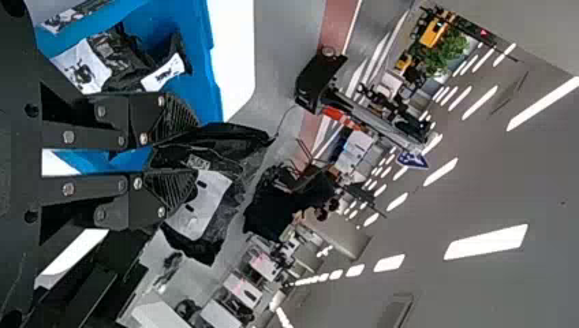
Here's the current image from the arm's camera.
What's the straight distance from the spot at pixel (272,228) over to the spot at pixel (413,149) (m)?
~2.492 m
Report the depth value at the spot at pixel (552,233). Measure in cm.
~247.1 cm
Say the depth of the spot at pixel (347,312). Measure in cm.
~526.7 cm
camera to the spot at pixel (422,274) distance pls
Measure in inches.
~154.0 in
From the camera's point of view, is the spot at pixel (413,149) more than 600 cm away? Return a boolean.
false
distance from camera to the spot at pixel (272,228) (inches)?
~185.3 in
